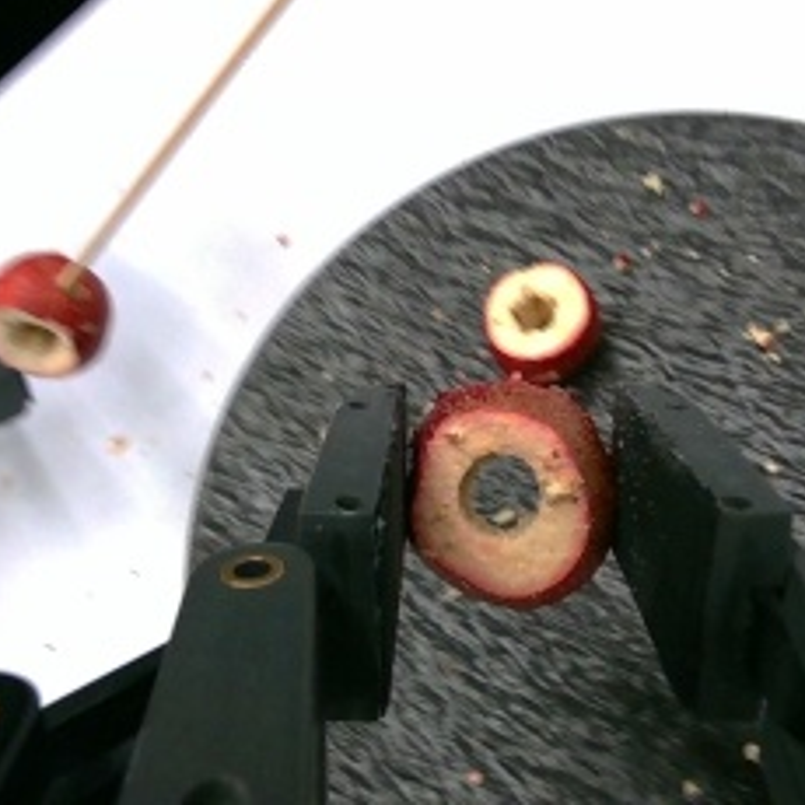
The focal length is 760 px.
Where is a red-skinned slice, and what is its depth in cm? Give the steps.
Location: (523, 565)
Opposite edges: (507, 603), (518, 383)
Apparent size = √((518 − 507)² + (603 − 383)²) = 220 px
Real size ≈ 2.6 cm
Distance from the camera = focal length × real size ÷ apparent size = 760 × 2.6 ÷ 220 = 9.0 cm
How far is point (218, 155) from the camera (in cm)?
31.4
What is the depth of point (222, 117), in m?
0.326
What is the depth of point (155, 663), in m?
0.069
